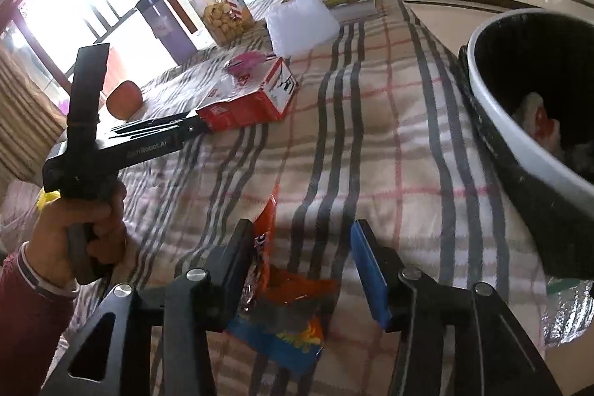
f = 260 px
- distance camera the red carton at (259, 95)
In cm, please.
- Roughly 18.7 cm.
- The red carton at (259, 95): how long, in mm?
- I'd put the red carton at (259, 95) at 91 mm.
